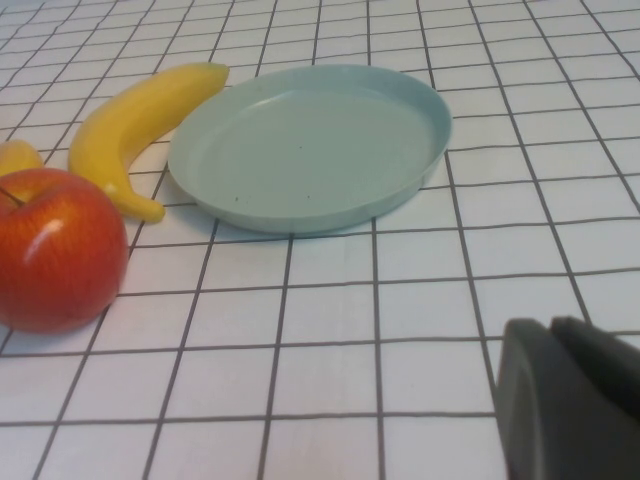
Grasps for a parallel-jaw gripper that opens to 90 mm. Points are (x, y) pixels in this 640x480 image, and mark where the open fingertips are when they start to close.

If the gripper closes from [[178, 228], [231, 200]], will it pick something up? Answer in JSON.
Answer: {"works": true}

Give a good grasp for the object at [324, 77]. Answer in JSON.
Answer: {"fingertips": [[401, 173], [452, 199]]}

